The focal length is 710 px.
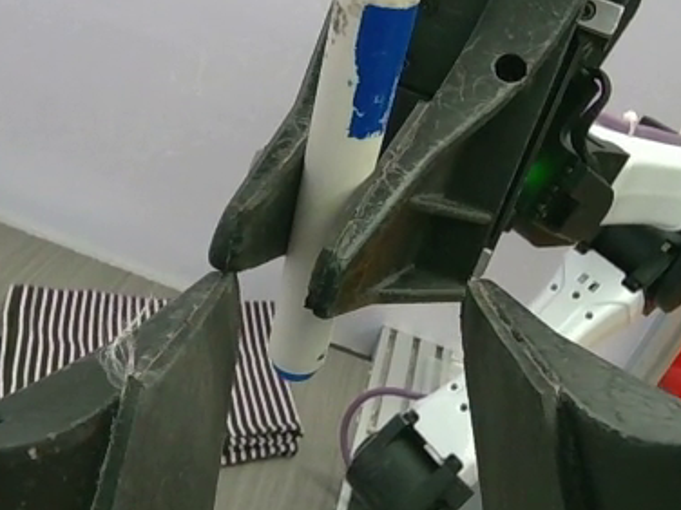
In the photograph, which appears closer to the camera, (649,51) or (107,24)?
(649,51)

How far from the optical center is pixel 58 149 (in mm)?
829

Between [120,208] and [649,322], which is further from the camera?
[120,208]

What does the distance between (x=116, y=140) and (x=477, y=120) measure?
0.715 meters

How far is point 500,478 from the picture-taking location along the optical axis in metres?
0.110

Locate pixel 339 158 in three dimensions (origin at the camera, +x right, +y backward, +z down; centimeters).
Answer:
(0.0, -13.8, -1.9)

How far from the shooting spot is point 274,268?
33.14 inches

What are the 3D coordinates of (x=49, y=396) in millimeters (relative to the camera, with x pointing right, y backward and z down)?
(-34, -85, 16)

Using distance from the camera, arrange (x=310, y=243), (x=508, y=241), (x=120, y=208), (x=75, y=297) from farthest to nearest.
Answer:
(x=120, y=208), (x=508, y=241), (x=75, y=297), (x=310, y=243)

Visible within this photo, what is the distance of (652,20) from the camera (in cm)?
63.3

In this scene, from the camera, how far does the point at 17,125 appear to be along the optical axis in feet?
2.710

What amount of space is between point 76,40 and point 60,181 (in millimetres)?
178

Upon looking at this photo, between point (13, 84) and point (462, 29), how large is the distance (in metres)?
0.739

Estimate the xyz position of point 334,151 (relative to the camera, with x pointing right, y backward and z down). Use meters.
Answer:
(-0.001, -0.138, -0.020)

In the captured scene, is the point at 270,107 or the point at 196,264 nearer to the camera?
the point at 270,107

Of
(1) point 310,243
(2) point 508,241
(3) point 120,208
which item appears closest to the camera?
(1) point 310,243

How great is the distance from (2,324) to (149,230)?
21.0 centimetres

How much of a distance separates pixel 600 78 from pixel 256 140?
0.523 metres

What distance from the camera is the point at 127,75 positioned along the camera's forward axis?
0.766m

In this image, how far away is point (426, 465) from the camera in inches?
20.45

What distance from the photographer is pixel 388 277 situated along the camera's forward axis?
169 millimetres

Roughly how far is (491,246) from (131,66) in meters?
0.645

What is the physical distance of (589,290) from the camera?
526mm
